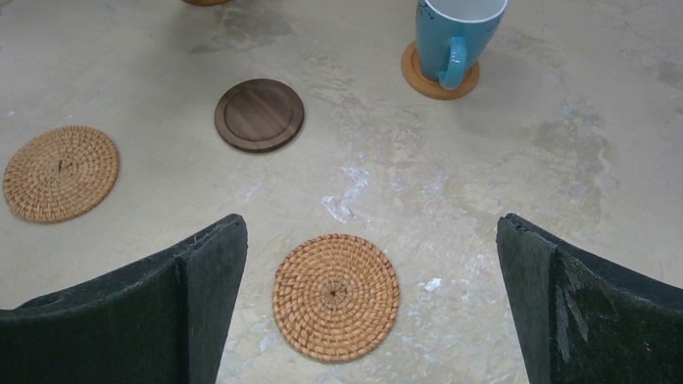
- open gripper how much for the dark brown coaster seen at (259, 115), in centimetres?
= 9.1
